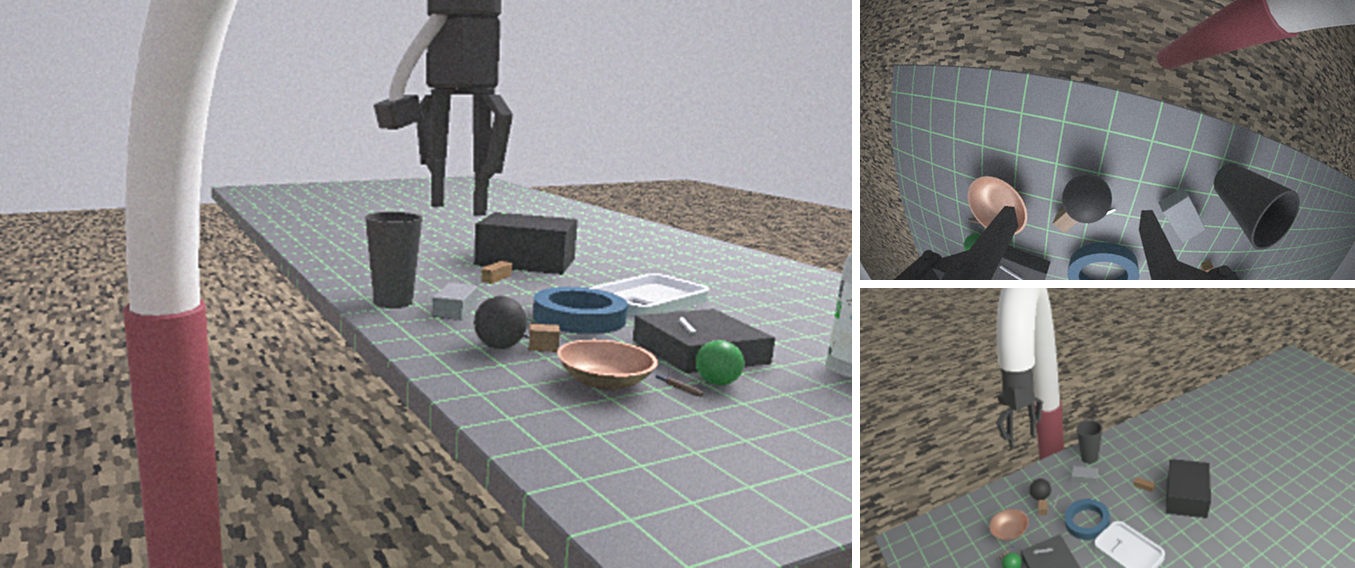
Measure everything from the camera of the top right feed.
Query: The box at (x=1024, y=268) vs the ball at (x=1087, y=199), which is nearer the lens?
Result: The ball
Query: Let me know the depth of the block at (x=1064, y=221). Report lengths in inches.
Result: Approximately 9.4 inches
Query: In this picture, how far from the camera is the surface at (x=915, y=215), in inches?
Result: Approximately 10.6 inches
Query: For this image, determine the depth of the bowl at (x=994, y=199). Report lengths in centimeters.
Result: Approximately 25.3 centimeters
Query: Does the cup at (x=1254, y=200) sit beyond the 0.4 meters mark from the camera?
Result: No
